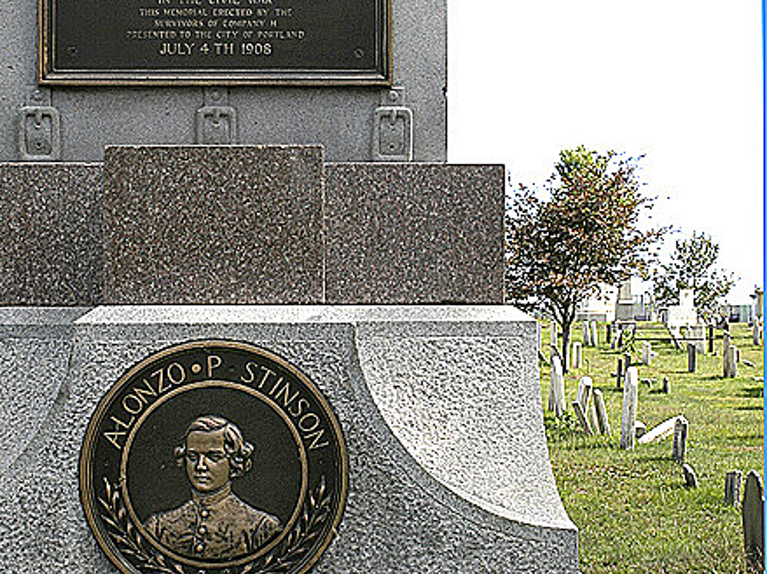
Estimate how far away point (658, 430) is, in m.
12.930
